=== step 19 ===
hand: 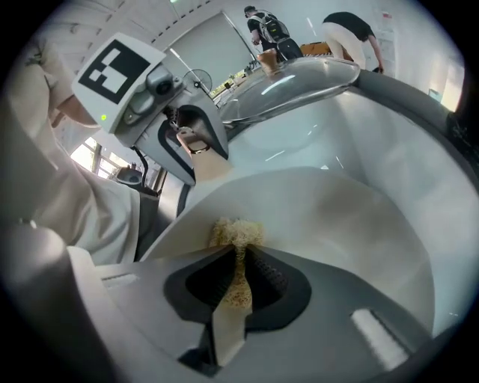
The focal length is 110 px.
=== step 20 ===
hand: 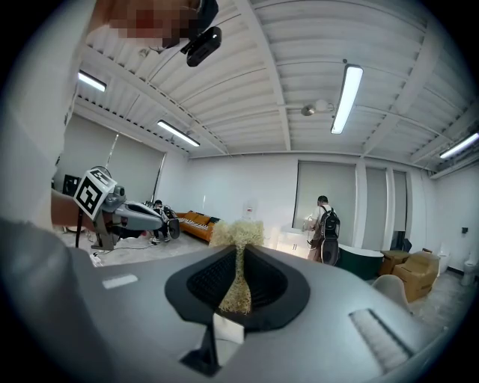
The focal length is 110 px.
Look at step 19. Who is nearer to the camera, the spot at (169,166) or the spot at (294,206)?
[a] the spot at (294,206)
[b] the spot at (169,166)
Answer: [b]
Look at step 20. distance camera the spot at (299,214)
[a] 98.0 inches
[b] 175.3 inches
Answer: [a]
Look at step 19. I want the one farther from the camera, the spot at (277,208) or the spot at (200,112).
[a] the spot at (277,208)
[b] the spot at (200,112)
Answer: [a]
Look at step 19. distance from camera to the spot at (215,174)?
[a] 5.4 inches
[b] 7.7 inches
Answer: [a]
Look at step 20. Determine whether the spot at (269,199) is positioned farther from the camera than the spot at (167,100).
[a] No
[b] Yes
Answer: [b]
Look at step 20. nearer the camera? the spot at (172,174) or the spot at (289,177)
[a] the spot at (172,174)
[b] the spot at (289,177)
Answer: [b]
